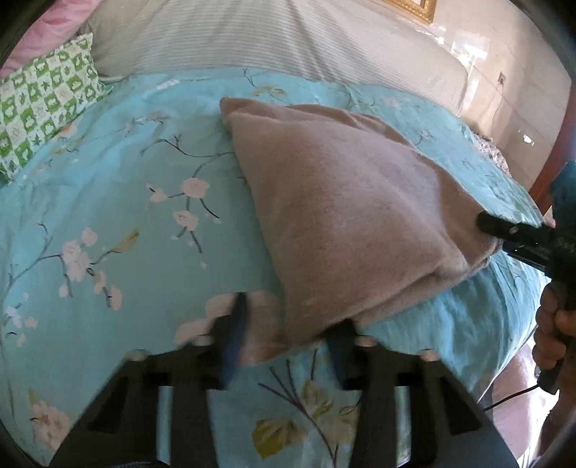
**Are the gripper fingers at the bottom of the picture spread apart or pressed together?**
Spread apart

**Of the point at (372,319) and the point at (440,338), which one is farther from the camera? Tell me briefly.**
The point at (440,338), I'd say.

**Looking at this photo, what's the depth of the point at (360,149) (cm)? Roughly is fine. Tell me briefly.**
Roughly 17 cm from the viewpoint.

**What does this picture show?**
A brownish-beige piece of cloth lies on a blue bedspread, with dark gripper fingers at the bottom of the view and a hand holding a black device at the right.

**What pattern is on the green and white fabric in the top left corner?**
A geometric lattice pattern

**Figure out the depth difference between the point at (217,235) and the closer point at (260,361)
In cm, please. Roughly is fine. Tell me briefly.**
5 cm more distance.

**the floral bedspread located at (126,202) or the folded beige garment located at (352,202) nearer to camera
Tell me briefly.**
Closer: the folded beige garment

